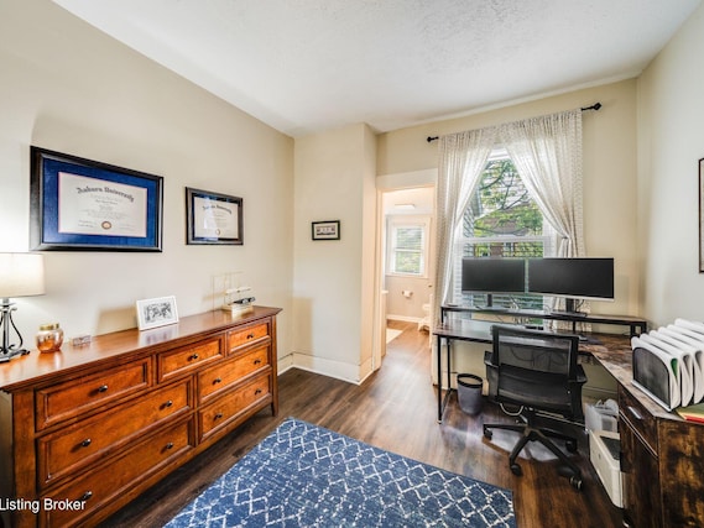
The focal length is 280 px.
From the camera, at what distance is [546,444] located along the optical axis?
198 cm

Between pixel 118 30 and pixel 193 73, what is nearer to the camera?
pixel 118 30

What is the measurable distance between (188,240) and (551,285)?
125 inches

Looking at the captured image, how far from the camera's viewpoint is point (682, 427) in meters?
1.14

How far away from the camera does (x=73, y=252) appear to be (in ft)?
5.55

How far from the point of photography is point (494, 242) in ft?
9.76

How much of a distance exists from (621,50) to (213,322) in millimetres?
3638

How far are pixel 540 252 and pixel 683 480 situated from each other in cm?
202

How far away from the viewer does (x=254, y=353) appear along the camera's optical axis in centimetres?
234

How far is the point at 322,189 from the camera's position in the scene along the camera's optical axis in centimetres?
340

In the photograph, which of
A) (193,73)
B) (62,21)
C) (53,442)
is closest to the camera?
(53,442)

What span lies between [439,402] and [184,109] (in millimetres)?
3320

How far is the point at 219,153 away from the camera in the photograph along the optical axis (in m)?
2.62

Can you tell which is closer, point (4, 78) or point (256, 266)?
point (4, 78)

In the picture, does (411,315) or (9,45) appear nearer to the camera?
(9,45)

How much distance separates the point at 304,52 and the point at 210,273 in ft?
6.52

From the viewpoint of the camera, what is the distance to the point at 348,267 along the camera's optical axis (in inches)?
128

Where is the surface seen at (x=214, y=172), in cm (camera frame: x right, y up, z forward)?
(-129, 86, 257)

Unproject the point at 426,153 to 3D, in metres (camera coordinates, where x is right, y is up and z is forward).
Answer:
(0.84, 1.26, 3.21)

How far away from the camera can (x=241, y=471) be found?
1835 millimetres

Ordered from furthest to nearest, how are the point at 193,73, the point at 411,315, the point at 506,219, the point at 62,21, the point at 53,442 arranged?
1. the point at 411,315
2. the point at 506,219
3. the point at 193,73
4. the point at 62,21
5. the point at 53,442

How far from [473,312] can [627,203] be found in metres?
1.55

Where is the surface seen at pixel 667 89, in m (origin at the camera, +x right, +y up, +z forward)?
(2.21, 1.22, 2.01)
